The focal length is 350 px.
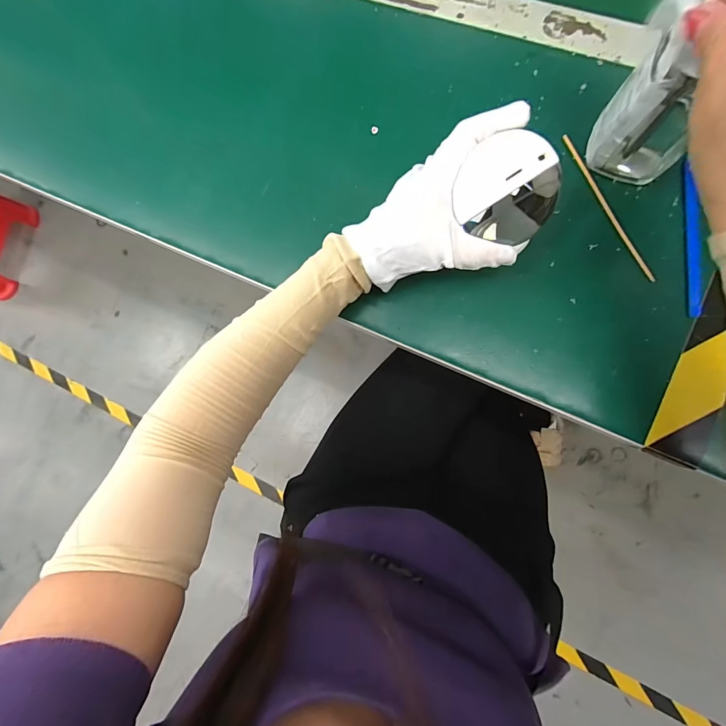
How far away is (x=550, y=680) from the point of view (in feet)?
1.293

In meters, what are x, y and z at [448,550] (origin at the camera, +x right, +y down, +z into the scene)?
(0.086, 0.188, 0.355)

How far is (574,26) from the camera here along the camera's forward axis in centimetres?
32.1

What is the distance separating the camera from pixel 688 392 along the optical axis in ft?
0.866

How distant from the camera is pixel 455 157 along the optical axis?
247mm

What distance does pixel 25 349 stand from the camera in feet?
4.253

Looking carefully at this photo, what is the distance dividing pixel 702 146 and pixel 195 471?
35.1 cm

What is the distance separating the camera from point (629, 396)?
27.8 centimetres

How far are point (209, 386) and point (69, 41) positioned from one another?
0.523 m

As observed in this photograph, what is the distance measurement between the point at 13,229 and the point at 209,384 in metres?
1.658

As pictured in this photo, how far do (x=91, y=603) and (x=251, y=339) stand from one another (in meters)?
0.169

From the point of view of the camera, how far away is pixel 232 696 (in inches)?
6.24

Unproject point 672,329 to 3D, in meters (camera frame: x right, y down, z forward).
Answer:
(0.243, -0.027, 0.278)

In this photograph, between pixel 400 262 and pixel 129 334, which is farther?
pixel 129 334

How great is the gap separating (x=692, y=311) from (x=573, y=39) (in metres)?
0.263

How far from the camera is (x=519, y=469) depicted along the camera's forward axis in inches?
19.08

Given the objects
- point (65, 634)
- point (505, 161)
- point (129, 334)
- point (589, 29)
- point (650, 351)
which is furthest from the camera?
point (129, 334)

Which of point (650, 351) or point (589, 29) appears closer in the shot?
point (650, 351)

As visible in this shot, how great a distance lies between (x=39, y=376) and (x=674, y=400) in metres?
1.750

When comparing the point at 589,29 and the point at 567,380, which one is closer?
the point at 567,380

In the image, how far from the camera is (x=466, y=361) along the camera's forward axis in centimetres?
29.5

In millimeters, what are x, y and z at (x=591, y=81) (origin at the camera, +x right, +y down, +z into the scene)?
(200, -246, 309)

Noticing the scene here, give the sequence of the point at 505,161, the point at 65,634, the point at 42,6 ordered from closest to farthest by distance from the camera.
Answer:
1. the point at 65,634
2. the point at 505,161
3. the point at 42,6
